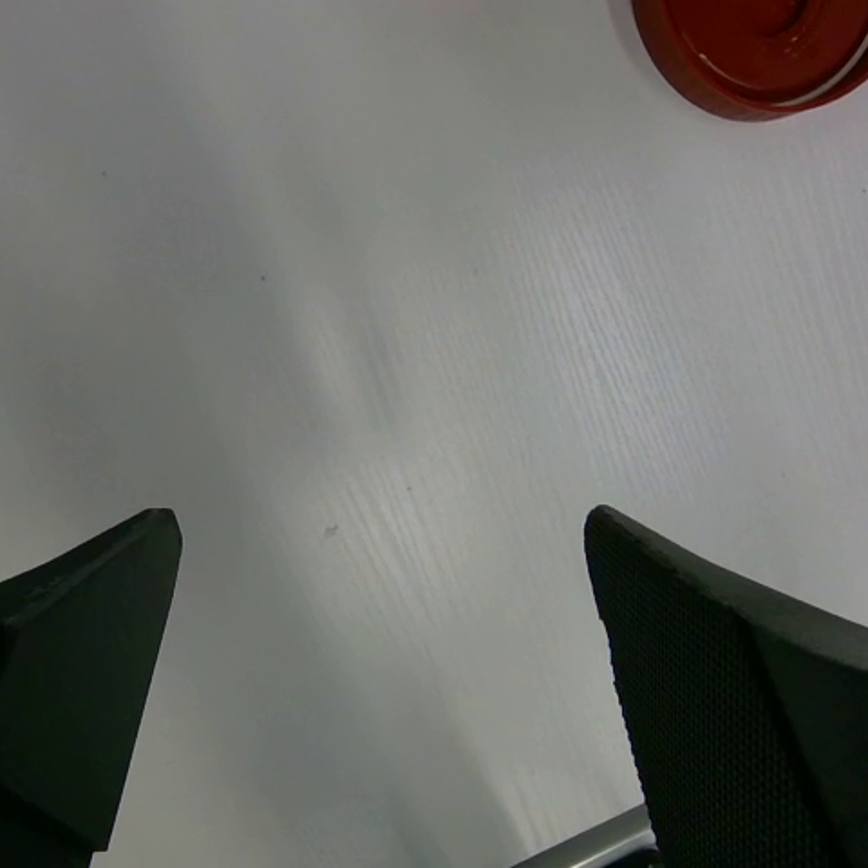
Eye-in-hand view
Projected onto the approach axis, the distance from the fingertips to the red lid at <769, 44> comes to 9 in.
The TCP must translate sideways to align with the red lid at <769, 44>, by 6 in to the right.
